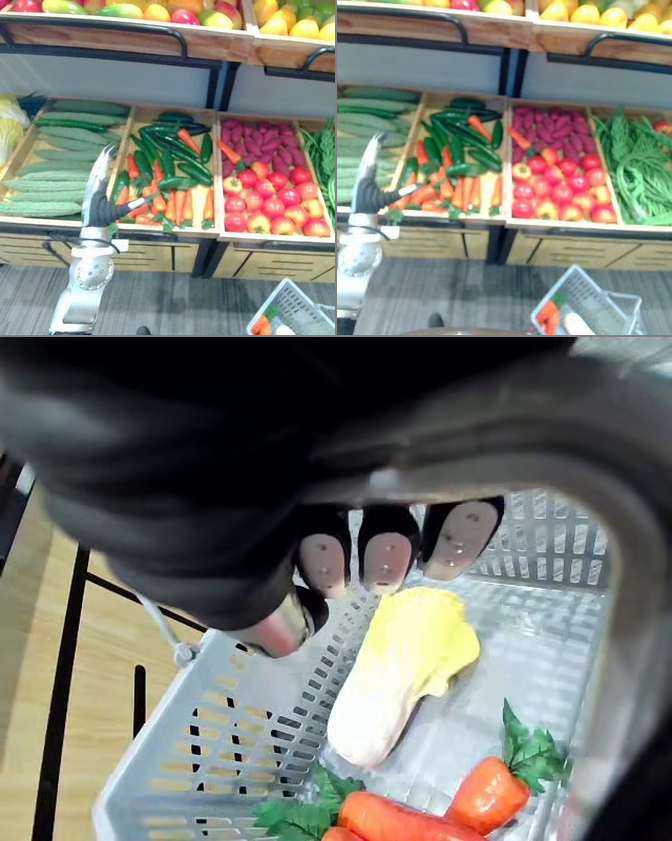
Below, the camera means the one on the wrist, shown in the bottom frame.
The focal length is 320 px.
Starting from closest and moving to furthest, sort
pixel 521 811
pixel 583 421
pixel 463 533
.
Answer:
pixel 583 421 → pixel 463 533 → pixel 521 811

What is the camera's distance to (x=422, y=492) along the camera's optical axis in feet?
0.220

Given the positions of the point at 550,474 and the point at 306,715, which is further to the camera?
the point at 306,715

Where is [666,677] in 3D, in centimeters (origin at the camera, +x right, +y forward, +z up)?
(6.9, 6.4, -1.6)

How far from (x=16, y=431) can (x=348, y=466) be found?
53 mm

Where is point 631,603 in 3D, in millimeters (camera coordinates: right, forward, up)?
(62, 64, 0)

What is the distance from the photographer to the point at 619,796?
0.088 m

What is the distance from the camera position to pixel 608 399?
0.047 m

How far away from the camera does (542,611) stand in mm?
265

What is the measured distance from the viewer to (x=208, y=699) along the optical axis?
228 millimetres

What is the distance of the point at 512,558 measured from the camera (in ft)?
0.880

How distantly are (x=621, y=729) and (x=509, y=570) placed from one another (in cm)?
22.2

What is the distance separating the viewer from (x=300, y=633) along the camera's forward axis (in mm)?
104

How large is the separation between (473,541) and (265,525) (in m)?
0.060

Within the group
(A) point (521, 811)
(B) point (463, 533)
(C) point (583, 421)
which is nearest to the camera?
(C) point (583, 421)

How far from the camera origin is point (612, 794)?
3.57 inches

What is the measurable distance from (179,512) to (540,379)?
0.202ft

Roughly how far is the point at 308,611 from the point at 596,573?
0.276 m

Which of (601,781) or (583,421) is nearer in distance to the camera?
(583,421)

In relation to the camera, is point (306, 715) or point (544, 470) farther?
point (306, 715)

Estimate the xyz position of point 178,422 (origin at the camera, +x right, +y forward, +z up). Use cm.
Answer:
(-2.1, 4.4, 2.5)

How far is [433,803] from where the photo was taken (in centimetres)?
25.3

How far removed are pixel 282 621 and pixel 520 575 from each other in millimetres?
261
